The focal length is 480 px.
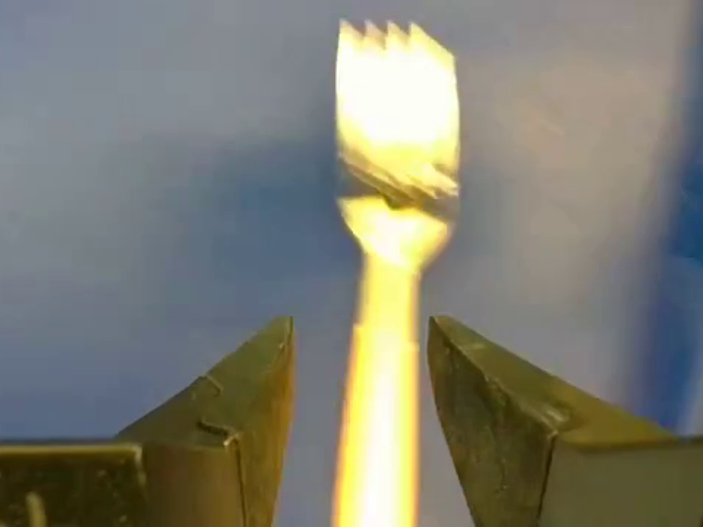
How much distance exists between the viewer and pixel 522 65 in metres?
0.150

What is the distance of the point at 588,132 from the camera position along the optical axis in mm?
156

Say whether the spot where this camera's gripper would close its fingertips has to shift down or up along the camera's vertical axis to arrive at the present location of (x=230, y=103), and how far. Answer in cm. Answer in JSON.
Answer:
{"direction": "up", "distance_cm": 7.0}

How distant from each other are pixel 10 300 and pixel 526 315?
0.193 metres

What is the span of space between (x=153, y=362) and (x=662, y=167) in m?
0.194

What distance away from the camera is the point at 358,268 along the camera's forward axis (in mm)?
168

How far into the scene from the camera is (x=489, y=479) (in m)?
0.079

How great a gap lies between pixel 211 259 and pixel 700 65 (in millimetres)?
170

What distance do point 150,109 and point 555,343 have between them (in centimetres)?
16.5

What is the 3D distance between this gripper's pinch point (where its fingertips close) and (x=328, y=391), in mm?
81

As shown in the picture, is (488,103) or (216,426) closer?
(216,426)

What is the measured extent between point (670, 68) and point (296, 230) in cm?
12.8

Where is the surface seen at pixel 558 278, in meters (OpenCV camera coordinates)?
(0.074, 0.005, 0.173)

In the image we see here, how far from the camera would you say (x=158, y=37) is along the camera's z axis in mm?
144

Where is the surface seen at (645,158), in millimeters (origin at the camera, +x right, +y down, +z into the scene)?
(96, -34, 159)

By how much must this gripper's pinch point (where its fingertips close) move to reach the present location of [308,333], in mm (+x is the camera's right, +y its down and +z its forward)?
(-22, 7, 67)

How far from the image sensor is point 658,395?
184 mm

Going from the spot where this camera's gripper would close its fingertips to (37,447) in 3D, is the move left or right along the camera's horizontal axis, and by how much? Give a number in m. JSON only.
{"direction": "left", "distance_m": 0.028}

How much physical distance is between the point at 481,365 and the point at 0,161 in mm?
166

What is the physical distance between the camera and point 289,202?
162 millimetres

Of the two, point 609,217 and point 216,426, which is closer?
point 216,426

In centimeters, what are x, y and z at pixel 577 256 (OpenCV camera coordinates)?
(7.9, -0.2, 17.0)

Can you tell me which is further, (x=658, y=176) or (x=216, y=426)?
(x=658, y=176)

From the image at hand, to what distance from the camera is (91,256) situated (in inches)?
6.61

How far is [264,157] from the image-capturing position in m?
0.157
